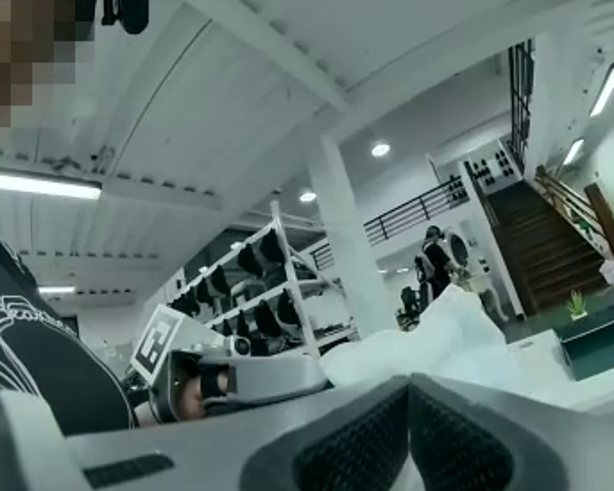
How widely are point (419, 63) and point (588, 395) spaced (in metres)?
2.249

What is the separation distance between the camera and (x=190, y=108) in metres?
2.054

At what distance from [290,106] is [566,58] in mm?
2752

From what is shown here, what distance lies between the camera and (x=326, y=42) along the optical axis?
167.4 cm

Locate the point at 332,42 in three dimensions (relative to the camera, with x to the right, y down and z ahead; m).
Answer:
(0.075, -1.420, 1.675)

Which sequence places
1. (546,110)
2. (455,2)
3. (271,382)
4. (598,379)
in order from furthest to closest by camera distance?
(546,110) → (455,2) → (598,379) → (271,382)

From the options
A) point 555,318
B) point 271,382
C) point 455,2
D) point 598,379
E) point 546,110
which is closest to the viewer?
point 271,382

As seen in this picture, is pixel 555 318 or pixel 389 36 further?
pixel 555 318

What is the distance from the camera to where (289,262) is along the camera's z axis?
176.8cm

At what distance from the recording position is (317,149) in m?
2.285

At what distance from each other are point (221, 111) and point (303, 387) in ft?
7.821

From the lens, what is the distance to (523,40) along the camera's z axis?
131.6 cm

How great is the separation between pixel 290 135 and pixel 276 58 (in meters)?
0.962

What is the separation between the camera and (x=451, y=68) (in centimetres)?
165.7

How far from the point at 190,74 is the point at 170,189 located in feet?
4.621

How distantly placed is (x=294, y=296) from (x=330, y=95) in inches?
58.61

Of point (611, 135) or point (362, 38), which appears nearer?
point (362, 38)

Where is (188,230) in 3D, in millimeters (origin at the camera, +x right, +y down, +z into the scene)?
(-1602, -198, 3810)

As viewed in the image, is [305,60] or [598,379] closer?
[598,379]

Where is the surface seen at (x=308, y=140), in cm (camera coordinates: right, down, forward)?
(-1.8, -91.6, 236.6)

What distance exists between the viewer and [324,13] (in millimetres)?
1460

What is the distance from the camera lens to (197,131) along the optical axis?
2.303 metres

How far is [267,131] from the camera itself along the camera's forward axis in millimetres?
2483
